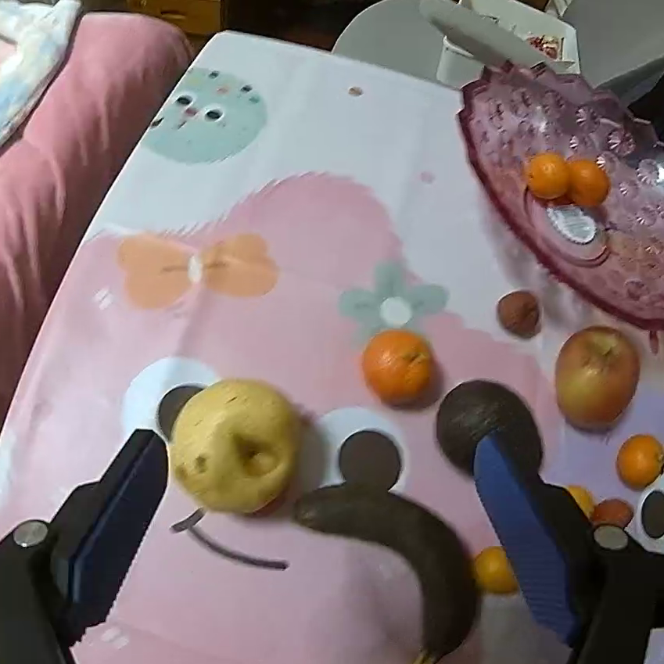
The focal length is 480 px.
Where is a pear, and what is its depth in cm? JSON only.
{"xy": [238, 433], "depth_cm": 22.7}
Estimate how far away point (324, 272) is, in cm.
32.8
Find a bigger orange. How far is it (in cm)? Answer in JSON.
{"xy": [398, 363], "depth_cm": 27.2}
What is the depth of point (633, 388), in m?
0.267
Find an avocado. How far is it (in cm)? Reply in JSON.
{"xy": [476, 409], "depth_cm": 25.1}
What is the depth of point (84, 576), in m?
0.066
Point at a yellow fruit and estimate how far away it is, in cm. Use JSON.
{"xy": [494, 575], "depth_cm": 23.9}
